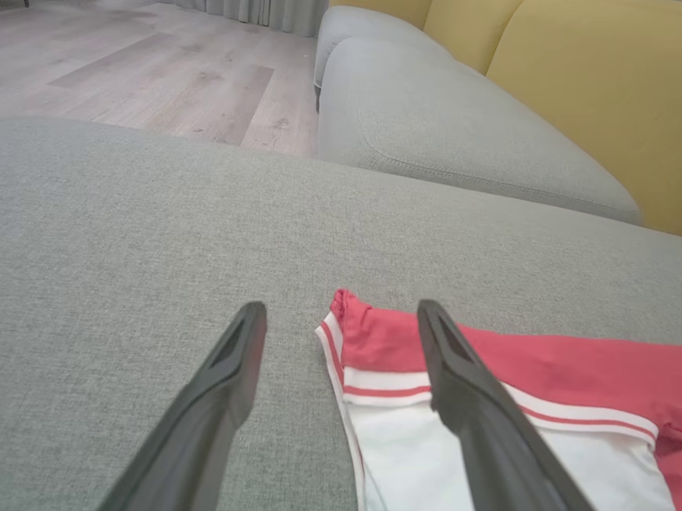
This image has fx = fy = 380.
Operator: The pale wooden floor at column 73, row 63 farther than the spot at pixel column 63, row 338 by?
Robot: 1.420m.
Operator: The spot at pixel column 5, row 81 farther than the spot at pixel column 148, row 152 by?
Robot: 0.972m.
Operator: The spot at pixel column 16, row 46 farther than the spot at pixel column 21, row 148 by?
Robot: 1.317m.
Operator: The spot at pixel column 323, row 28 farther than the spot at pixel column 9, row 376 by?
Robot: 1.788m.
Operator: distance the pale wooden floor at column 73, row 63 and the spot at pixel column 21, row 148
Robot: 1.692m.
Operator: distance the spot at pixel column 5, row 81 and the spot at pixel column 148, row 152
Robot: 1.493m.
